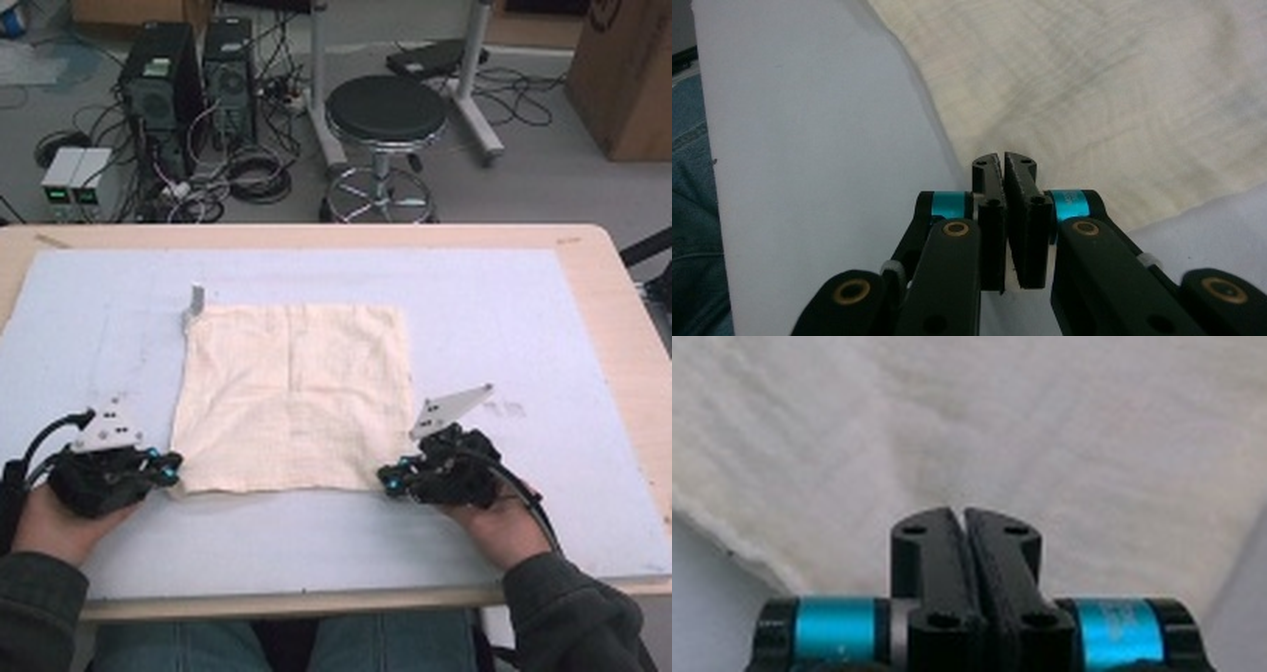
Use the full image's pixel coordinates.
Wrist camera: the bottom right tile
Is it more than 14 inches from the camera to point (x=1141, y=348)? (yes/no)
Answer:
No.
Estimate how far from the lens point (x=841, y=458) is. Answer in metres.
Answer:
0.141 metres.
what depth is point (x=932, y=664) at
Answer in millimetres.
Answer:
77 millimetres.
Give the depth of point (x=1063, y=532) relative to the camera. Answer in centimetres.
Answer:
13.8 centimetres.
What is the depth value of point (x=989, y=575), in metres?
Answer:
0.089 metres.
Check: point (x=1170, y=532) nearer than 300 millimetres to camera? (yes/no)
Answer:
Yes.
